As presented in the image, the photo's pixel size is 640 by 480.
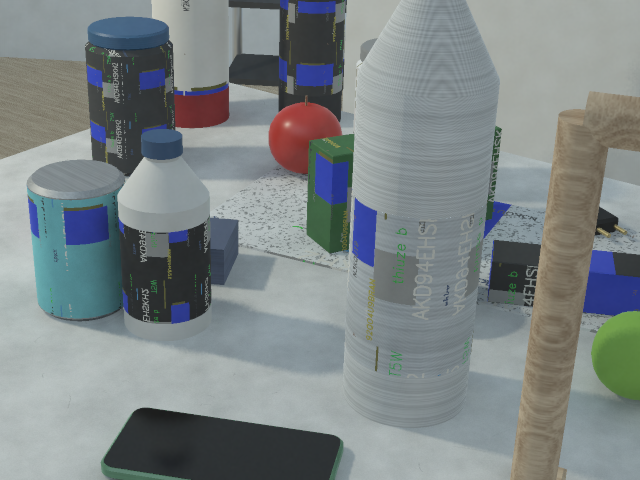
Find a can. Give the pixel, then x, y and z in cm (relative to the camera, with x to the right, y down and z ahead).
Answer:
[76,238], at (-18.3, -0.1, 79.8)

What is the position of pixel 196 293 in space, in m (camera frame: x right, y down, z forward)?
(-0.094, 0.041, 0.805)

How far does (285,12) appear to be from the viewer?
121.2 cm

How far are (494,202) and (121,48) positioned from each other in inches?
15.77

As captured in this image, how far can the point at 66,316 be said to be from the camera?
2.713 feet

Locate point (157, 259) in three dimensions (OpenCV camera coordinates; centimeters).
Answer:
(-11.9, 1.4, 78.0)

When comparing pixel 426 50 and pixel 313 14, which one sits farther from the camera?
pixel 313 14

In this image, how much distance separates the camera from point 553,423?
551mm

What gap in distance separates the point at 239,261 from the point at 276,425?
0.248 metres

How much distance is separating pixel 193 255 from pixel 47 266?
11.8 centimetres

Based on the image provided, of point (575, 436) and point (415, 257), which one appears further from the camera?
point (575, 436)

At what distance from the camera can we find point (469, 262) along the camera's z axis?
2.227 ft

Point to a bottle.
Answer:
(165, 243)

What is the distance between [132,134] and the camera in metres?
1.080

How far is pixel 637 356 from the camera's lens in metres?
0.724

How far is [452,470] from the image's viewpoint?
67.7 centimetres

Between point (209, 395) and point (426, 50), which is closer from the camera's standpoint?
point (426, 50)

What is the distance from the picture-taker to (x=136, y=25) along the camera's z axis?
1.079 metres

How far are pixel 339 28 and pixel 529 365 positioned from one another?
0.749 metres
